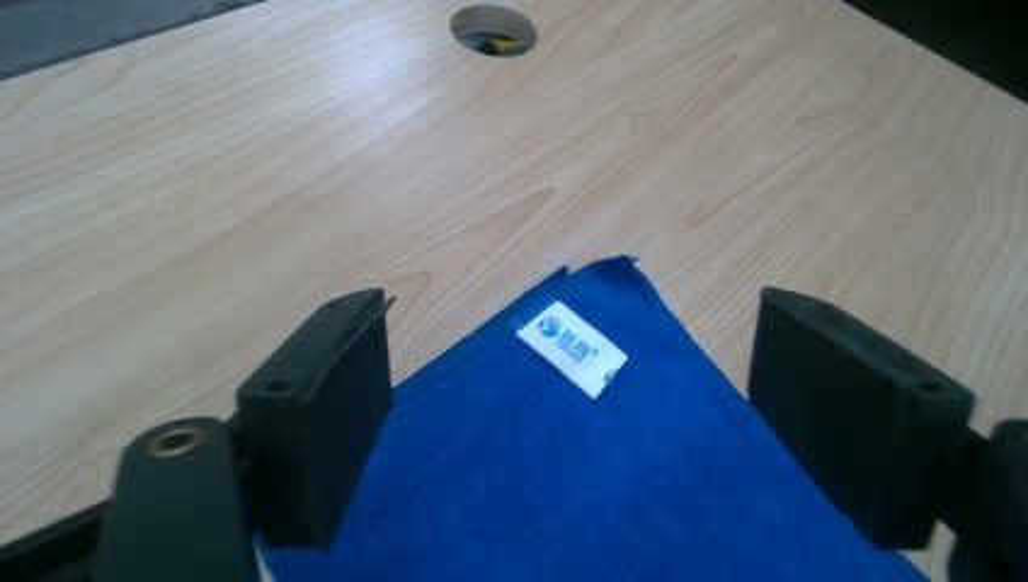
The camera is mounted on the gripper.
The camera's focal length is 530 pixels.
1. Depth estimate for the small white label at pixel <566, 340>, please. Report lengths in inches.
7.6 in
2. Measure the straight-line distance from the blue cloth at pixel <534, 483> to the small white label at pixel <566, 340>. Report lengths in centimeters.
5.2 cm
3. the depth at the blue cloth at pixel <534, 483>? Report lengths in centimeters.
16.6 cm
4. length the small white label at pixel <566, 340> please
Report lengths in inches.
1.4 in
